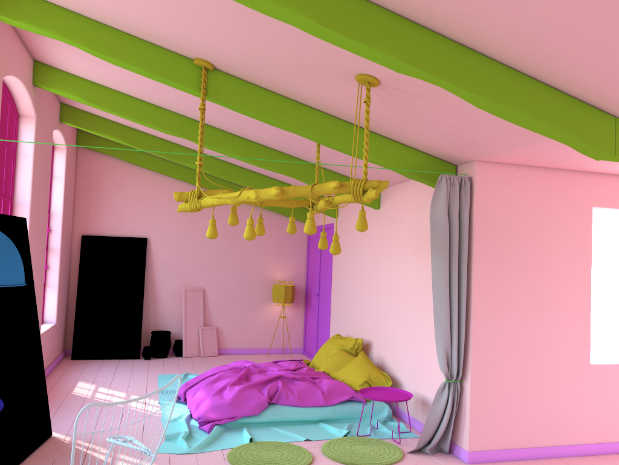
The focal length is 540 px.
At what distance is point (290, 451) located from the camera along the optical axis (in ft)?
17.0

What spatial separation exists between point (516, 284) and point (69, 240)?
25.2 ft

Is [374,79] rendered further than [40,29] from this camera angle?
No

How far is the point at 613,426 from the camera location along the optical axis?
5.63 m

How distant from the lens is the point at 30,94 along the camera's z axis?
628 cm

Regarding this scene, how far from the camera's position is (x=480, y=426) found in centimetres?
520

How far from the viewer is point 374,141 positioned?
5340mm

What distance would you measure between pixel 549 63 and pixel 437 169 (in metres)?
2.29

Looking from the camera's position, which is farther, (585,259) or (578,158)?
(585,259)

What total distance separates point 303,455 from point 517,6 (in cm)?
416

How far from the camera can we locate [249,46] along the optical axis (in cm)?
427

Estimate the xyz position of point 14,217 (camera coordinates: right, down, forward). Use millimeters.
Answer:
(-2876, -205, 5231)

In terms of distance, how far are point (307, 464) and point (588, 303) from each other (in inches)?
130

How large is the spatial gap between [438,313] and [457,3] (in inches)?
122

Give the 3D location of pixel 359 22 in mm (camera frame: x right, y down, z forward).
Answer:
(293, -1269, 3145)

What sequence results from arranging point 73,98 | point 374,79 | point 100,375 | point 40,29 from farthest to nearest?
point 100,375 > point 73,98 > point 40,29 > point 374,79

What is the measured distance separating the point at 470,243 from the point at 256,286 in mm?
6109

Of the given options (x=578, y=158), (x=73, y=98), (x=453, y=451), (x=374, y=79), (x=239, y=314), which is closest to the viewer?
(x=374, y=79)

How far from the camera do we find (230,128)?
22.1 ft

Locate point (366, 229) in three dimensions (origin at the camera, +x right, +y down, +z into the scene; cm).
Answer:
(45, -8, 430)

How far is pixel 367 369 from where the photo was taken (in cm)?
678

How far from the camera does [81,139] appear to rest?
979 cm

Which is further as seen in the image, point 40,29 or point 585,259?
point 585,259
